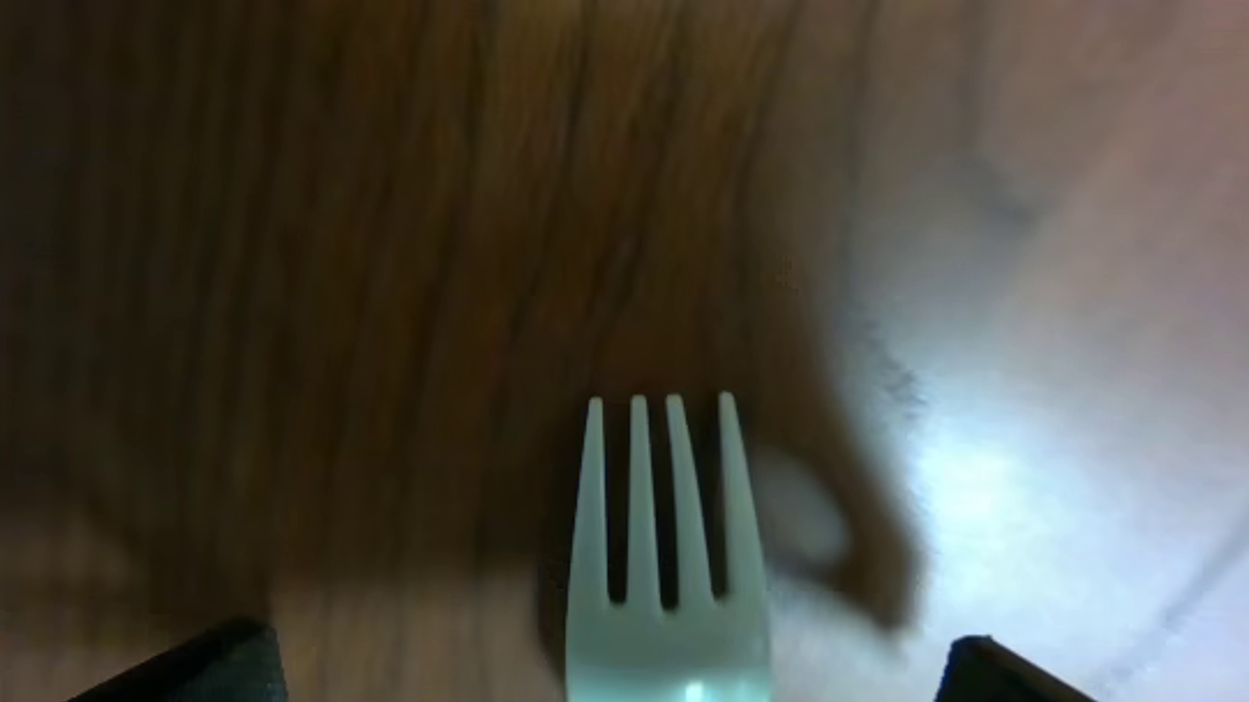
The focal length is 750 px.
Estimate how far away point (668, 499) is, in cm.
9.3
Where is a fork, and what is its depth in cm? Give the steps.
Location: (666, 668)
Edges: (567, 619), (765, 608)
Apparent size = √((765 − 567)² + (619 − 608)²) = 198 px
True size ≈ 2.4 cm
Distance from the camera = focal length × true size ÷ apparent size = 750 × 2.4 ÷ 198 = 9.1 cm
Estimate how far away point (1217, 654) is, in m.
0.107
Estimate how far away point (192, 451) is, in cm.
9.0
